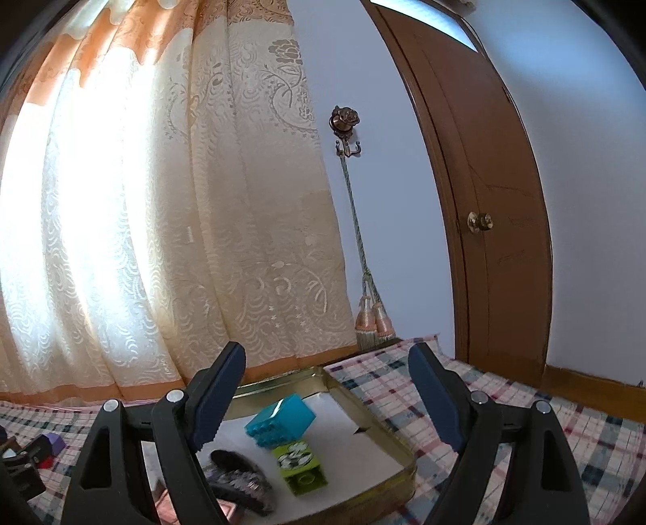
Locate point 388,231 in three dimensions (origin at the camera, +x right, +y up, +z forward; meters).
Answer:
(0.133, 0.099, 0.508)

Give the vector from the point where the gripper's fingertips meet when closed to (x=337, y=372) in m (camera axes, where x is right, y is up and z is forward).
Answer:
(0.017, -0.112, 0.241)

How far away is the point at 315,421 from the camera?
0.24 m

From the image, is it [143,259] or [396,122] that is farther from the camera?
[396,122]

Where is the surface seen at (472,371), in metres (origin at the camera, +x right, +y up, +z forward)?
(0.202, -0.128, 0.282)

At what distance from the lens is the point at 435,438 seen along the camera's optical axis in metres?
0.19

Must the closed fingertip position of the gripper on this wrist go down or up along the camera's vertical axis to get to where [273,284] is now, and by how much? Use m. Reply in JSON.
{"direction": "up", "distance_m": 0.028}

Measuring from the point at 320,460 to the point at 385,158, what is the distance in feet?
1.85

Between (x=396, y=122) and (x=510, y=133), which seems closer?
(x=396, y=122)

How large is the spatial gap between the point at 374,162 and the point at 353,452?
52.0cm

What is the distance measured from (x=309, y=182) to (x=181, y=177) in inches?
7.91

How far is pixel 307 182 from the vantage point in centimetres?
36.6

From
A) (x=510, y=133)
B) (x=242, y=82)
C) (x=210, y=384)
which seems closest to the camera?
(x=210, y=384)

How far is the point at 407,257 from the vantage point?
53.0 centimetres

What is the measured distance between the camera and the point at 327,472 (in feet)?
0.55

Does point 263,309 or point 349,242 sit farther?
point 349,242

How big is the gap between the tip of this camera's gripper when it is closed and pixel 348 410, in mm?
158

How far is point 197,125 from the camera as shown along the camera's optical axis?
0.29 m

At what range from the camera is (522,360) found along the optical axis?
2.383 ft

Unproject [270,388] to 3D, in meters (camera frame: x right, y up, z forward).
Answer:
(-0.069, -0.137, 0.283)

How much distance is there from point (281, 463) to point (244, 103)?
18.04 inches

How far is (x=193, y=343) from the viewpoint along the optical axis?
337 mm

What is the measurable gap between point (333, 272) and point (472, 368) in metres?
0.26

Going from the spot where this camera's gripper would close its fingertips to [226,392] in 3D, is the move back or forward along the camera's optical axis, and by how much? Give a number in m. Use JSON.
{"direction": "back", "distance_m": 0.046}

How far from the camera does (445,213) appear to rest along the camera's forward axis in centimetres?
57.6

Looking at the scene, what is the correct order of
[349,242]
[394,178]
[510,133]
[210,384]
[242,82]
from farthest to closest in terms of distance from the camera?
[510,133] → [394,178] → [349,242] → [242,82] → [210,384]

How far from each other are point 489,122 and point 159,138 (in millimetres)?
969
